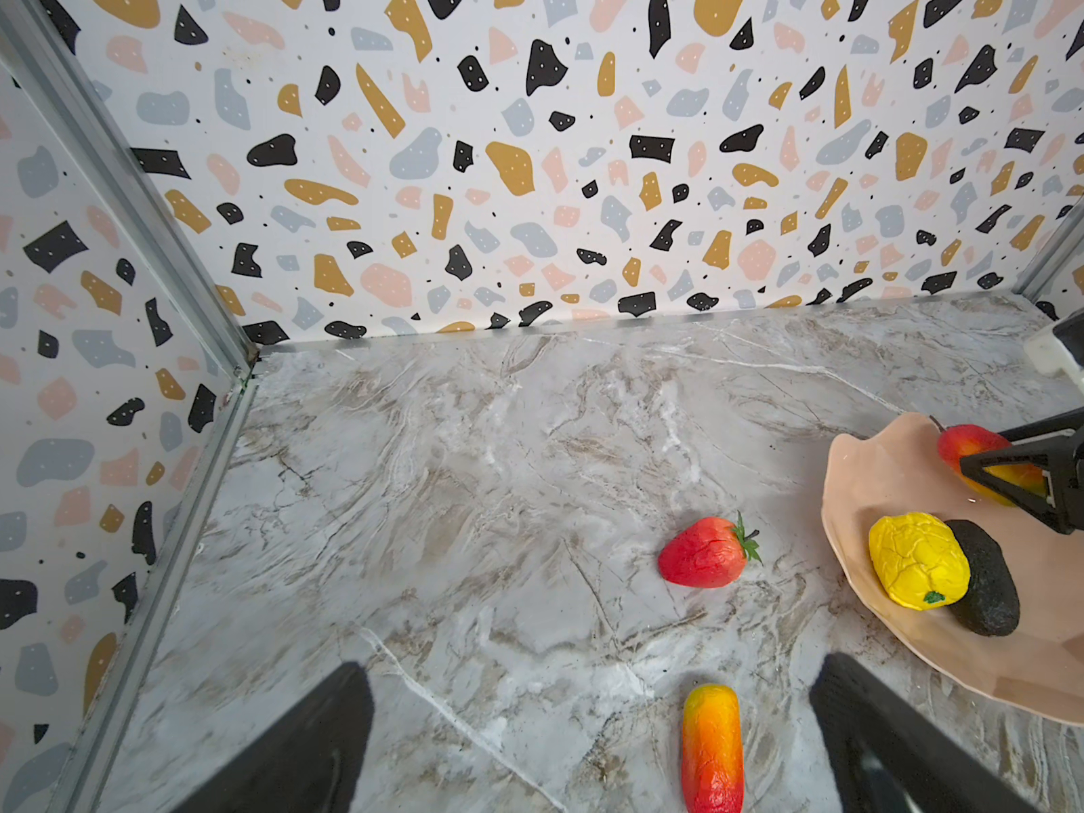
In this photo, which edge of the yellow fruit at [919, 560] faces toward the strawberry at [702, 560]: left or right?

left

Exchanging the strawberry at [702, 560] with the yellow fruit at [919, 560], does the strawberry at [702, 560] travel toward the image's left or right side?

right

